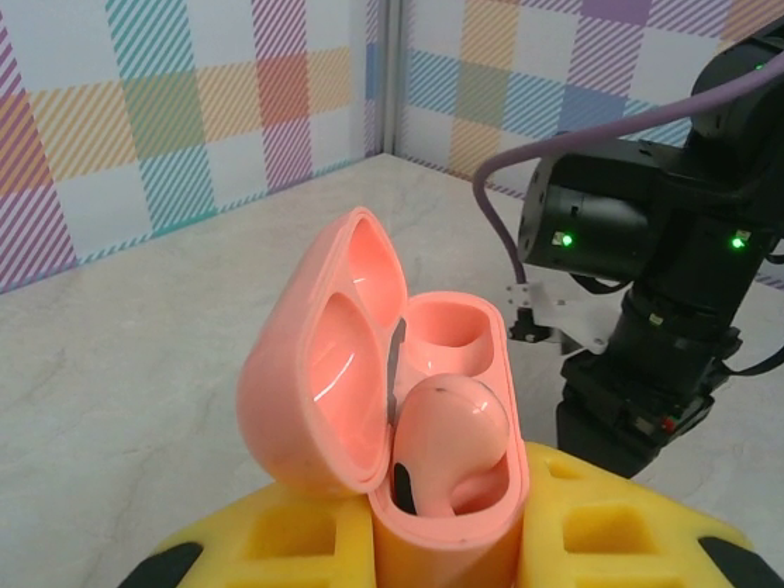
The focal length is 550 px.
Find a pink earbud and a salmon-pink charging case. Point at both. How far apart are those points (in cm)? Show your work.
Pink earbud: pixel (452, 435), depth ≈ 6.7 cm
Salmon-pink charging case: pixel (424, 550), depth ≈ 6.3 cm
Gap across the image ≈ 1.2 cm
Depth gap = 6.7 − 6.3 = 0.4 cm
Straight-line distance = √(gap across the image² + depth gap²) = √(1.2² + 0.4²) = 1.3 cm
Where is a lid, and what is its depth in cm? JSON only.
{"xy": [307, 439], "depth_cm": 5.7}
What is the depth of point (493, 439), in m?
0.07
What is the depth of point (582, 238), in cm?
27.0
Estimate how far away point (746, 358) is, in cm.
53.3
